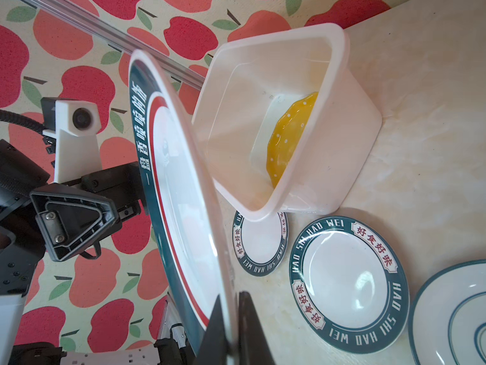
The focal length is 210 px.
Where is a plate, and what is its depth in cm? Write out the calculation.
Location: (348, 283)
Endpoints: (299, 309), (398, 260)
Size in the image = sqrt((398 - 299)**2 + (309 - 260)**2) = 110 px
True size ~ 17.6 cm
Depth = focal length * true size / size in the image = 210 * 17.6 / 110 = 33.6 cm
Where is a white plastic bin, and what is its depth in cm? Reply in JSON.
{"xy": [266, 70], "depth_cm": 42.7}
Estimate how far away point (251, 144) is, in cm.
57.0
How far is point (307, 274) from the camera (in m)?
0.387
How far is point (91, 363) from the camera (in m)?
0.414
